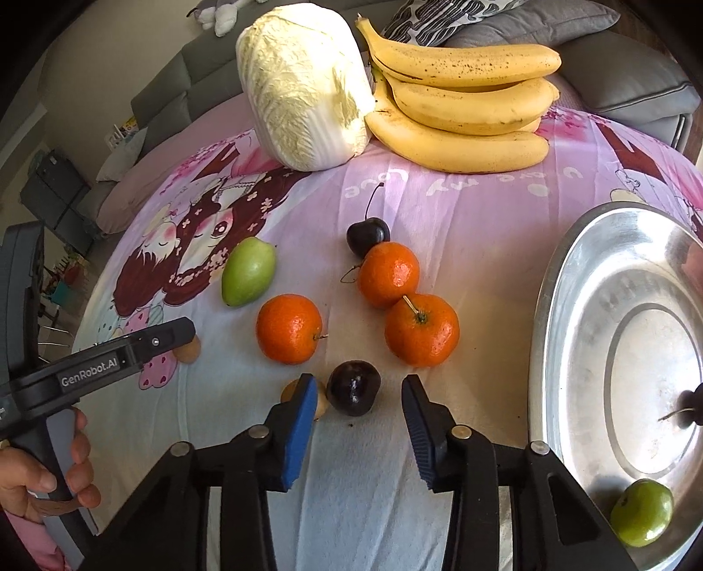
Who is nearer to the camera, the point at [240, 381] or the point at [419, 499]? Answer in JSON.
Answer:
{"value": "point at [419, 499]"}
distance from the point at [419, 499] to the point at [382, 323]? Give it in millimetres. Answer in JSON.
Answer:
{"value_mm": 97}
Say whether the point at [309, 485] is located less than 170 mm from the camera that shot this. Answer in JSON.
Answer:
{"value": true}
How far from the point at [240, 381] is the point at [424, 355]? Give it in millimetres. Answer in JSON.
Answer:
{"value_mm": 119}
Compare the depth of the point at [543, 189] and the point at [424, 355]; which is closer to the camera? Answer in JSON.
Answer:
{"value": "point at [424, 355]"}
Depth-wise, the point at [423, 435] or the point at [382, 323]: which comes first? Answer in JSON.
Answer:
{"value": "point at [423, 435]"}
